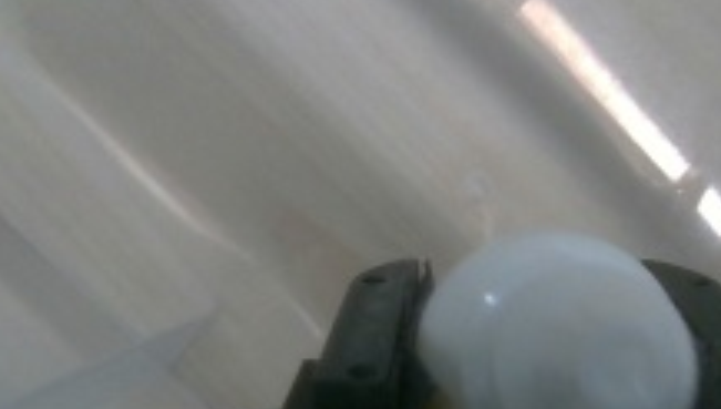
Question: What is the distance between the camera and the spot at (490, 98)? Round it. Write numbers in words.
Answer: Six inches

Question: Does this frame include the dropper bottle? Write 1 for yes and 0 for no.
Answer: 0

Question: Depth of the white ball @ (549, 354) from the viewer? Round it. Write numbers in words.
Answer: Three inches

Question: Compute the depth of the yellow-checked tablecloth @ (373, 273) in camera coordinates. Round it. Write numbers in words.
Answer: No yellow-checked tablecloth in this image

